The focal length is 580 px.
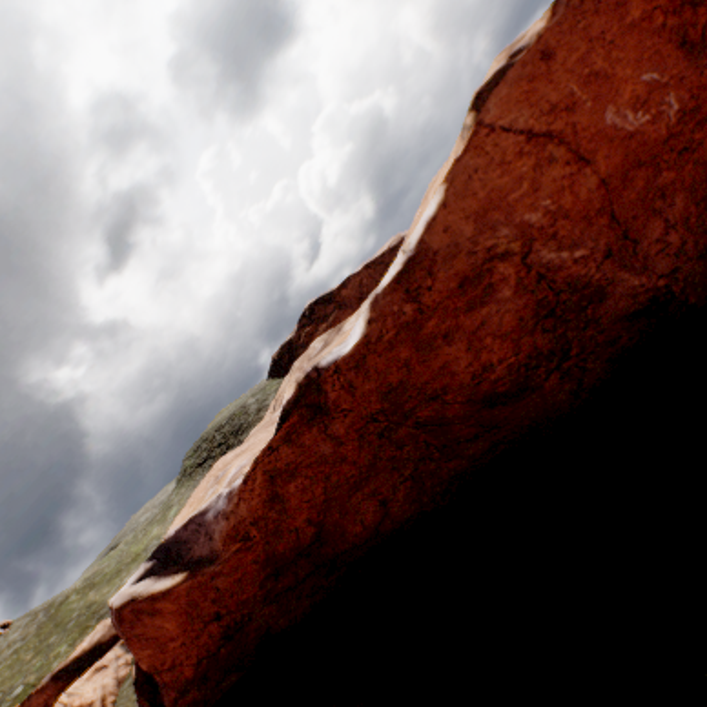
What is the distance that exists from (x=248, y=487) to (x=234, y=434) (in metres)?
43.4

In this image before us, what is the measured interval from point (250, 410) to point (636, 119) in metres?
48.9

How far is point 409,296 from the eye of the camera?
624 inches

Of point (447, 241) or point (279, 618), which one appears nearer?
point (447, 241)

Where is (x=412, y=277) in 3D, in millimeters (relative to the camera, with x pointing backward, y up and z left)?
(-15737, 1784, -1371)

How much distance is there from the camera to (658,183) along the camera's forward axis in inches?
700

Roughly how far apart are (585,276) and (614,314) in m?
1.61

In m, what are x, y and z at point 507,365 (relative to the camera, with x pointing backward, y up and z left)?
(-17.09, -0.50, -4.12)

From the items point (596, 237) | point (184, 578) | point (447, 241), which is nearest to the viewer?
point (447, 241)

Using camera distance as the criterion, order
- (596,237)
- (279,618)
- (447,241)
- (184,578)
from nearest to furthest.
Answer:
(447,241) < (596,237) < (184,578) < (279,618)

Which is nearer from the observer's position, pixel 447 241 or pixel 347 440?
pixel 447 241

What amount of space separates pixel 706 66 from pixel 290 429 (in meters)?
15.1

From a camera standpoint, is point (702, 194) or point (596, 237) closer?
point (596, 237)

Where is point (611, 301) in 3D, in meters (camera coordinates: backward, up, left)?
(-17.21, 1.19, -6.75)

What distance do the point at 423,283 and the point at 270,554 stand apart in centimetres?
969

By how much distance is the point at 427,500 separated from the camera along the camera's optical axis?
765 inches

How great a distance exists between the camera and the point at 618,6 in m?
18.3

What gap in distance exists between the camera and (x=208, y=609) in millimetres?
18613

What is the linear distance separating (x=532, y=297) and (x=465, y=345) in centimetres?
203

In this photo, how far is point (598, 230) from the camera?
55.4 ft

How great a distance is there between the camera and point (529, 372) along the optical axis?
17444 millimetres

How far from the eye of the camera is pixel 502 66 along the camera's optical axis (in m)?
17.8

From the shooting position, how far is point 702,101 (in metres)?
18.1
